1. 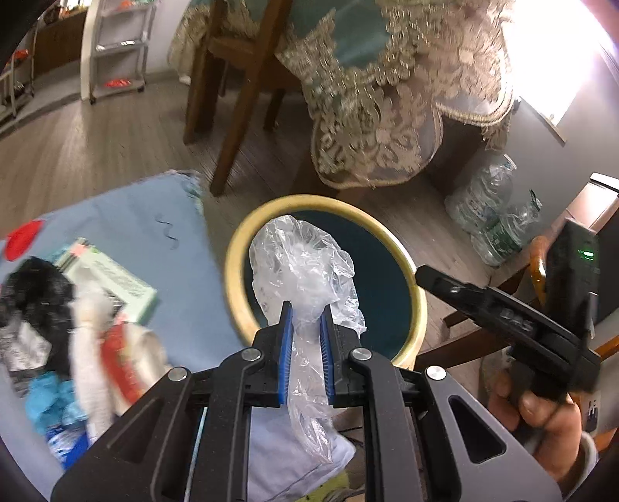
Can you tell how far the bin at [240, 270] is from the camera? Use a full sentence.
The range from the camera to the bin at [240, 270] is 229mm.

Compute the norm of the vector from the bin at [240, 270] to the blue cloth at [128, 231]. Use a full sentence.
The vector from the bin at [240, 270] to the blue cloth at [128, 231] has a length of 154mm.

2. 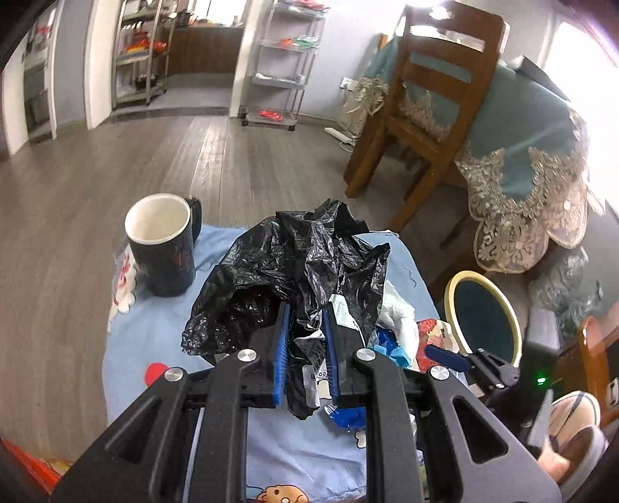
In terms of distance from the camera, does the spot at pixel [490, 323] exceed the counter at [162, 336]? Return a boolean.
True

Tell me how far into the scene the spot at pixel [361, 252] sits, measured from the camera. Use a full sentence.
The z-distance from the camera to the spot at pixel [361, 252] is 158mm.

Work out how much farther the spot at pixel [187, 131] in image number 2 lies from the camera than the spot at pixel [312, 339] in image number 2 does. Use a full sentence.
Subtracting the depth of the spot at pixel [312, 339] in image number 2 from that of the spot at pixel [187, 131] in image number 2 gives 1013mm.

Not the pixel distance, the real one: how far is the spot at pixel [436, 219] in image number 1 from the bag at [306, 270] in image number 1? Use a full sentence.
The direct distance between the spot at pixel [436, 219] in image number 1 and the bag at [306, 270] in image number 1 works out to 1118mm.

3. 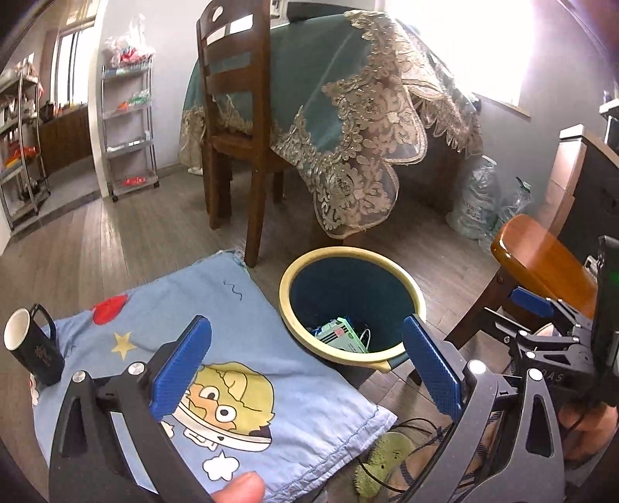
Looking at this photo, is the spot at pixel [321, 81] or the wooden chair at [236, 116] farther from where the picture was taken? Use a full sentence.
Between the spot at pixel [321, 81] and the wooden chair at [236, 116], the object deeper in the scene is the wooden chair at [236, 116].

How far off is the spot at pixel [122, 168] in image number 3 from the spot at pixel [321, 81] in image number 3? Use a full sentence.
The distance of the spot at pixel [321, 81] in image number 3 from the spot at pixel [122, 168] in image number 3 is about 1498mm.

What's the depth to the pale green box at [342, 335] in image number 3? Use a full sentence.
Along the camera's viewing axis, the pale green box at [342, 335] in image number 3 is 434mm out.

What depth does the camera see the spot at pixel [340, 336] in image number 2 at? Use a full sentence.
In camera coordinates, the spot at pixel [340, 336] in image number 2 has a depth of 88mm.

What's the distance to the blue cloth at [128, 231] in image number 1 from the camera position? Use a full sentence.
The z-distance from the camera to the blue cloth at [128, 231] in image number 1 is 225mm.

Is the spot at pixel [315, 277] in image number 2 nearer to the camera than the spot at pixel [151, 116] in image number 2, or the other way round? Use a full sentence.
From the camera's viewpoint, the closer of the spot at pixel [151, 116] in image number 2 and the spot at pixel [315, 277] in image number 2 is the spot at pixel [315, 277] in image number 2.

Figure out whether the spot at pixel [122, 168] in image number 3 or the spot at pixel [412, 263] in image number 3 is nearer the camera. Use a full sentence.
Between the spot at pixel [412, 263] in image number 3 and the spot at pixel [122, 168] in image number 3, the one closer to the camera is the spot at pixel [412, 263] in image number 3.

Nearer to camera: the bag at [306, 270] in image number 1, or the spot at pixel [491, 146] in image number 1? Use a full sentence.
Depth-wise, of the bag at [306, 270] in image number 1 and the spot at pixel [491, 146] in image number 1, the nearer is the bag at [306, 270] in image number 1.

